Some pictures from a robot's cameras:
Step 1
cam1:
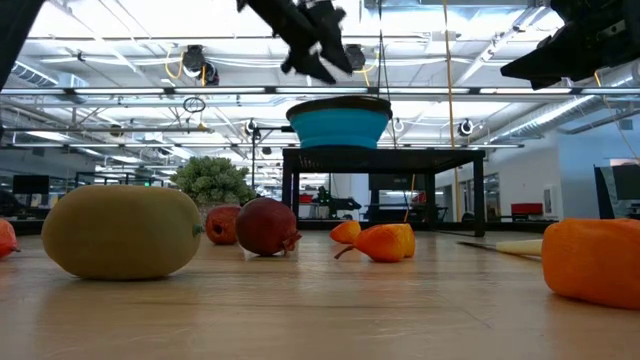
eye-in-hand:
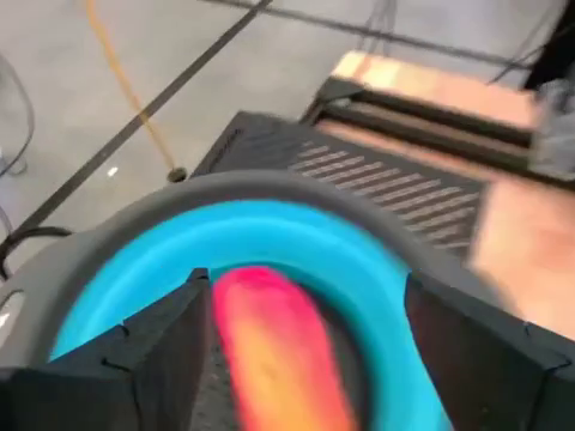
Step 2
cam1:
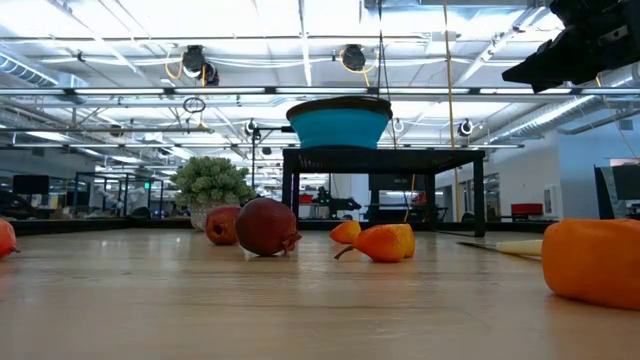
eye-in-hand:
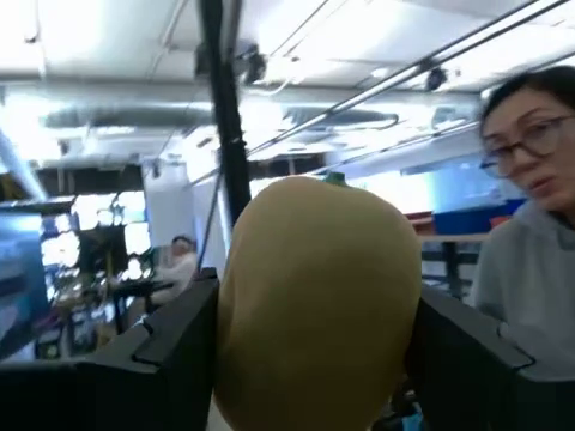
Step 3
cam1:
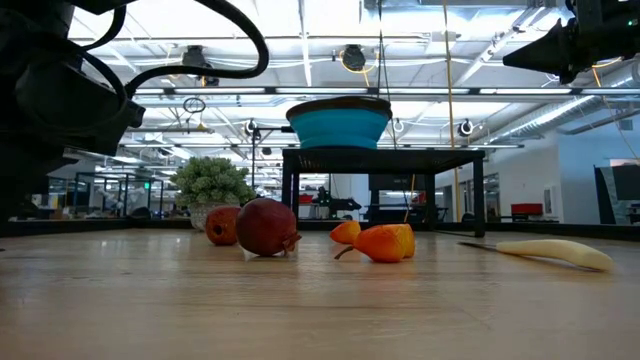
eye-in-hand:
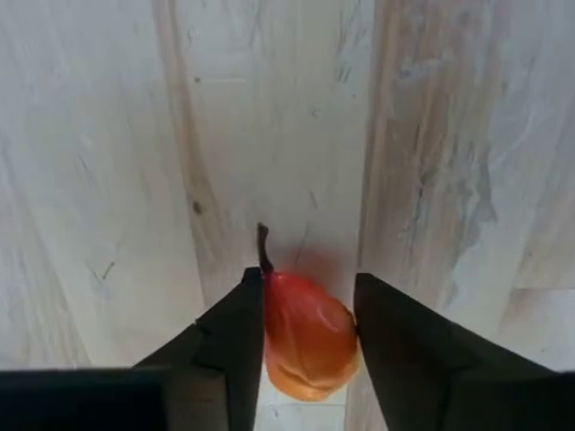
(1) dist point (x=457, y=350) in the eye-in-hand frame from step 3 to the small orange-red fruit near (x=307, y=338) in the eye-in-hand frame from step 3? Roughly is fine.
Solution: The distance separating point (x=457, y=350) in the eye-in-hand frame from step 3 and the small orange-red fruit near (x=307, y=338) in the eye-in-hand frame from step 3 is roughly 0.04 m.
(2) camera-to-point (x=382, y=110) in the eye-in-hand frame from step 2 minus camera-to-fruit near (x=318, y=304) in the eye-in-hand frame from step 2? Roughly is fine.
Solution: Point (x=382, y=110) in the eye-in-hand frame from step 2 is more remote from the camera than the fruit near (x=318, y=304) in the eye-in-hand frame from step 2 by 4.61 m.
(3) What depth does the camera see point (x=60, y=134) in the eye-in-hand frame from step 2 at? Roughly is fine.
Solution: Point (x=60, y=134) in the eye-in-hand frame from step 2 appears at a camera distance of 3.93 m.
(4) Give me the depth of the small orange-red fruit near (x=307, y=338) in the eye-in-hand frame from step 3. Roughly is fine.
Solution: The distance from the camera to the small orange-red fruit near (x=307, y=338) in the eye-in-hand frame from step 3 comes out to 0.10 m.
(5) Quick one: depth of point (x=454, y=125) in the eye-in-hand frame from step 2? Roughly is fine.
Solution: Seen from the camera, point (x=454, y=125) in the eye-in-hand frame from step 2 lies at a depth of 5.19 m.
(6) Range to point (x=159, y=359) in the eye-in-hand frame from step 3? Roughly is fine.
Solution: The estimated depth of point (x=159, y=359) in the eye-in-hand frame from step 3 from the camera is 0.06 m.
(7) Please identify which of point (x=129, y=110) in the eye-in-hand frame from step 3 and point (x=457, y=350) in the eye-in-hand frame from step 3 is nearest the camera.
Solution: Between point (x=129, y=110) in the eye-in-hand frame from step 3 and point (x=457, y=350) in the eye-in-hand frame from step 3, the one closer to the camera is point (x=457, y=350) in the eye-in-hand frame from step 3.
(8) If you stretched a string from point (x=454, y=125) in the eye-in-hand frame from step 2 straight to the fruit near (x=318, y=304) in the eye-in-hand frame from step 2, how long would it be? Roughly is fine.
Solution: Between point (x=454, y=125) in the eye-in-hand frame from step 2 and the fruit near (x=318, y=304) in the eye-in-hand frame from step 2, the distance is 5.69 m.
